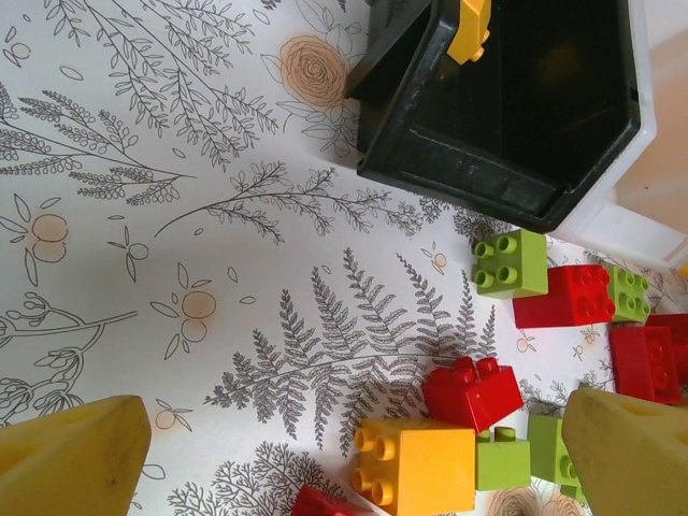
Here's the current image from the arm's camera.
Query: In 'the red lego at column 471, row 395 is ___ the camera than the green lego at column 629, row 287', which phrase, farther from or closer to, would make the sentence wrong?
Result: Farther from.
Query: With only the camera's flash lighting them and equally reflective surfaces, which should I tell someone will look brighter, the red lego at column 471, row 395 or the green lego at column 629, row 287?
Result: The red lego.
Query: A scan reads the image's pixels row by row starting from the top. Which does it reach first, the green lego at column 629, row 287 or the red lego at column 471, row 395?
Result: The green lego.
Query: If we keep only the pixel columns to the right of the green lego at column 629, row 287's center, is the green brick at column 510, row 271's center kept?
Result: No.
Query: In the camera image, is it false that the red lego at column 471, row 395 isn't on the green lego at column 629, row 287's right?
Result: No.
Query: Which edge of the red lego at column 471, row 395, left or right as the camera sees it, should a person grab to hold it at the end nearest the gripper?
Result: Left.
